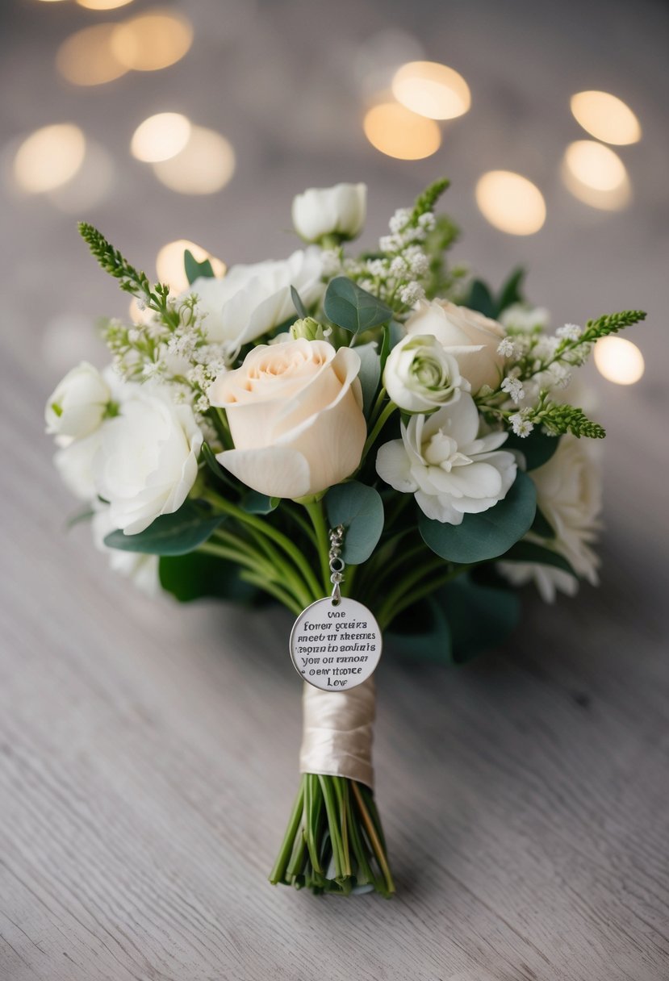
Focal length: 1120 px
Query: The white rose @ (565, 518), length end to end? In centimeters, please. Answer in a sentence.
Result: In real life, the white rose @ (565, 518) is about 6.8 cm long.
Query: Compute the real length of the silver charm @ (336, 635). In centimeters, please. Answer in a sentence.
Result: In the real world, the longest dimension of the silver charm @ (336, 635) is about 6.3 cm.
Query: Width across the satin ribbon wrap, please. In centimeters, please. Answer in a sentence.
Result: Measured across, the satin ribbon wrap comes to 2.7 cm.
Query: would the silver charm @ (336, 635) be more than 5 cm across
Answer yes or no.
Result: No
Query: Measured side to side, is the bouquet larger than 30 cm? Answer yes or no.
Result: No
